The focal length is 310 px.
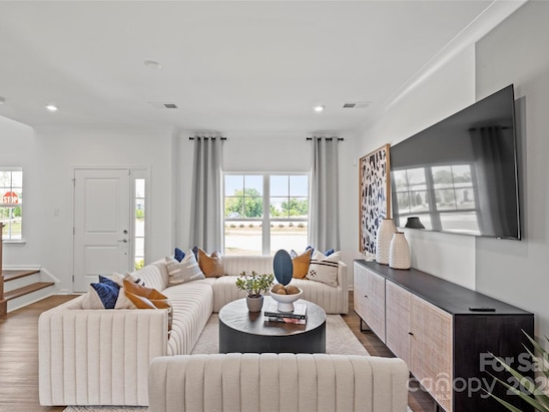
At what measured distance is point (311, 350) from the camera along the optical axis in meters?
2.40

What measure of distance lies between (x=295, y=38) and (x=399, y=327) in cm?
236

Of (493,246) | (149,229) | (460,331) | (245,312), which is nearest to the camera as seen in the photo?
(460,331)

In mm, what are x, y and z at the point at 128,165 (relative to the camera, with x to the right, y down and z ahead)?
(-2341, -644, 4918)

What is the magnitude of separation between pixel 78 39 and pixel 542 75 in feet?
9.99

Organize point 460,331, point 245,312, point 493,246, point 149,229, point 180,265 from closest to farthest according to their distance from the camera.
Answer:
point 460,331 → point 493,246 → point 245,312 → point 180,265 → point 149,229

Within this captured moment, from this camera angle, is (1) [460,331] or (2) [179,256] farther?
(2) [179,256]

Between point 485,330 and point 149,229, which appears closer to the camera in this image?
point 485,330

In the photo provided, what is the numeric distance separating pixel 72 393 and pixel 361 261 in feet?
9.59

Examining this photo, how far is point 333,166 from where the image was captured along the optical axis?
5195mm

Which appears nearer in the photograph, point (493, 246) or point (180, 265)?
point (493, 246)

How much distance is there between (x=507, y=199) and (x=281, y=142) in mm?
3735

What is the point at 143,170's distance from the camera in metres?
4.94

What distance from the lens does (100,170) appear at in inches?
194

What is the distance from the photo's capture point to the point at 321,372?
45.3 inches

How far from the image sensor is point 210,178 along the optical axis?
16.7 feet

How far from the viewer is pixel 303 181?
5316mm

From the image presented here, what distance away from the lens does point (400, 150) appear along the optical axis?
11.1 feet

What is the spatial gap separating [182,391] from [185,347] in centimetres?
157

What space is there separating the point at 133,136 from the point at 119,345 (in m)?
3.76

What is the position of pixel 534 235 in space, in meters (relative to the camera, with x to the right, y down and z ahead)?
(1.45, 0.16, 1.81)

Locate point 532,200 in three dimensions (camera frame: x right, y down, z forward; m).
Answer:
(1.45, -0.03, 1.82)

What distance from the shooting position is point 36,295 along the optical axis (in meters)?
4.55
